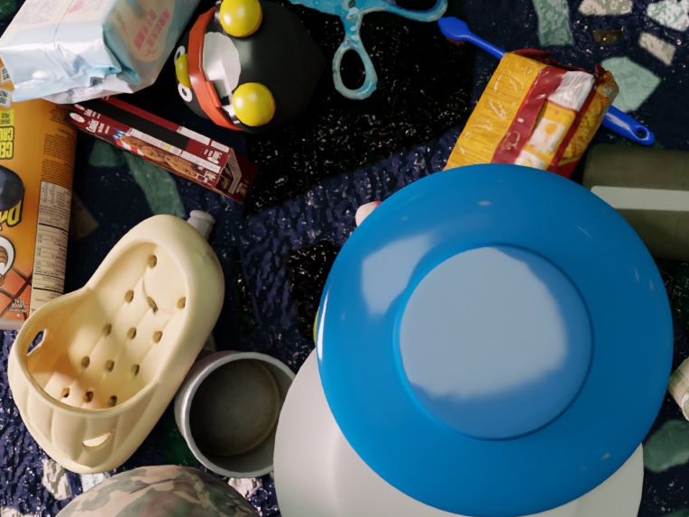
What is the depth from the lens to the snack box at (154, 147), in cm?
64.4
